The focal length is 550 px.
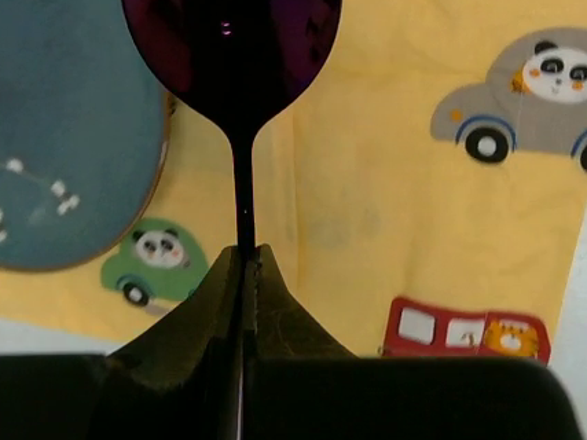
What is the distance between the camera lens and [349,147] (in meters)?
0.253

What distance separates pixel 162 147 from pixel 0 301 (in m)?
0.197

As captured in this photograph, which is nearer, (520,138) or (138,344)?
(138,344)

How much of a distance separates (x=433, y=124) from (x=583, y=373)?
14.8cm

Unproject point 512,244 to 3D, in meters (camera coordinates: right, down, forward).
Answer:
(0.101, 0.011, 0.257)

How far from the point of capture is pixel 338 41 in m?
0.233

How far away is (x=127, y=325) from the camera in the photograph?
0.338 m

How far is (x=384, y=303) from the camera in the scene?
0.287 metres

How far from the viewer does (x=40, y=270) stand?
29.6 centimetres

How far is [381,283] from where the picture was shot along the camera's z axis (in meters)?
0.282

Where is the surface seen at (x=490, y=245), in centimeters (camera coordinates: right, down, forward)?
(9.2, 1.2, 25.9)

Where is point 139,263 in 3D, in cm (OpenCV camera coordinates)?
(-8.9, 2.5, 31.3)

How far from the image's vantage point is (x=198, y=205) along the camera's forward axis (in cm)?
28.6

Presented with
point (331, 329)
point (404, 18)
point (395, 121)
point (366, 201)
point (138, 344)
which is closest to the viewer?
point (138, 344)

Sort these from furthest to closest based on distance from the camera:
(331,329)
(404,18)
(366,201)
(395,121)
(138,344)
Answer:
1. (331,329)
2. (366,201)
3. (395,121)
4. (404,18)
5. (138,344)

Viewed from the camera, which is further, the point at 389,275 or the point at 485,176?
the point at 389,275

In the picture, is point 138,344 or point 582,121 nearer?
point 138,344

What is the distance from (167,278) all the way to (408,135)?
159 mm

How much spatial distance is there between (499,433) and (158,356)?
5.3 cm

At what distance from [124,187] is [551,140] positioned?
0.197 m

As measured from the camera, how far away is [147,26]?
117 millimetres

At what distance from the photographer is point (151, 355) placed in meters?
0.075
